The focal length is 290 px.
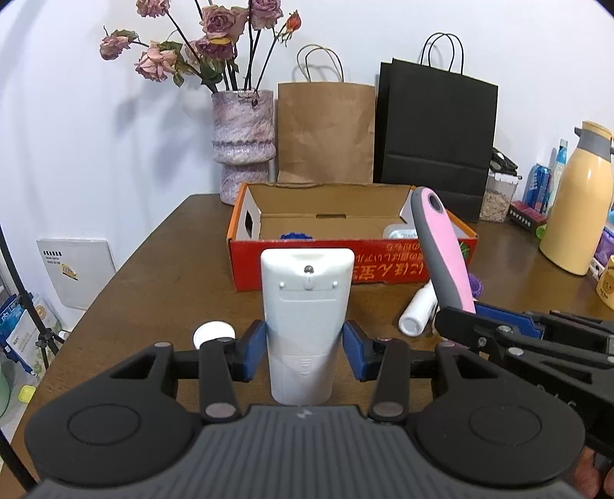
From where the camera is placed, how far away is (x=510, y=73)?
19.53 inches

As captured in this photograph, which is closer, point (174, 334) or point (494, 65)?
point (174, 334)

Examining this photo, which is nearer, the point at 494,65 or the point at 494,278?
the point at 494,278

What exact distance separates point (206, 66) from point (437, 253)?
1.754 feet

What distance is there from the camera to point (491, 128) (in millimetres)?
483

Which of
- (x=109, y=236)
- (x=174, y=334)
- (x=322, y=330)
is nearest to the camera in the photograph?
(x=322, y=330)

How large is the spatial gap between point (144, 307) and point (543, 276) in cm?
65.1

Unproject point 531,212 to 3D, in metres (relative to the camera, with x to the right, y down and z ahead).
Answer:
(0.611, -0.118, 0.592)

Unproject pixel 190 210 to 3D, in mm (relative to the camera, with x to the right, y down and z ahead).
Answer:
(-243, -96, 569)

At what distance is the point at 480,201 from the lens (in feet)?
1.851

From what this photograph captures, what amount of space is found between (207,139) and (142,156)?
198mm

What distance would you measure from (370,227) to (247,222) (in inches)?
9.24

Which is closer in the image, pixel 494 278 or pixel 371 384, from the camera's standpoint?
pixel 371 384

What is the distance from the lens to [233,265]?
0.323 meters

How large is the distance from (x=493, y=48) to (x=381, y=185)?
1.723 feet

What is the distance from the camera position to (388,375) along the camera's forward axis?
0.076 meters

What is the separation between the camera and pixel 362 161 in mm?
576

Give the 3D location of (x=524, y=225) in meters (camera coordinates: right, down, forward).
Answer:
(0.571, -0.079, 0.585)

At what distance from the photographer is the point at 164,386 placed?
0.069 metres

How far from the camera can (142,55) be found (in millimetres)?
338

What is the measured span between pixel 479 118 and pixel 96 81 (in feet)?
3.161

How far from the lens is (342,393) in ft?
0.749

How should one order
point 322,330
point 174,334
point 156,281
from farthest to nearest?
point 156,281
point 174,334
point 322,330
